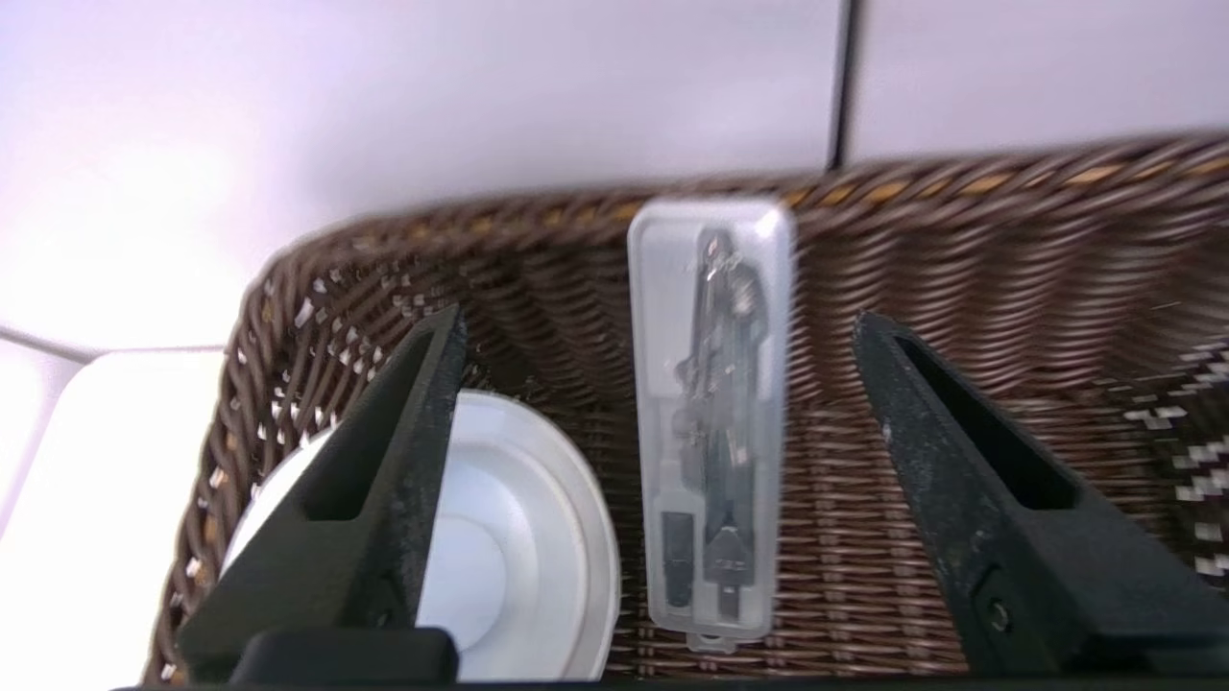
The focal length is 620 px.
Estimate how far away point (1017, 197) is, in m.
0.136
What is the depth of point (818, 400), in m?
0.223
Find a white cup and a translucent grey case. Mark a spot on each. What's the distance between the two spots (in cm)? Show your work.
White cup: pixel (539, 537), depth: about 18.7 cm
Translucent grey case: pixel (711, 423), depth: about 14.7 cm
Offset in the image plane: about 6.0 cm
Depth offset = 18.7 - 14.7 = 4.0 cm
Straight-line distance = sqrt(offset in the image plane^2 + depth offset^2) = sqrt(6.0^2 + 4.0^2) = 7.2 cm
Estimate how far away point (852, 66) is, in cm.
12.3
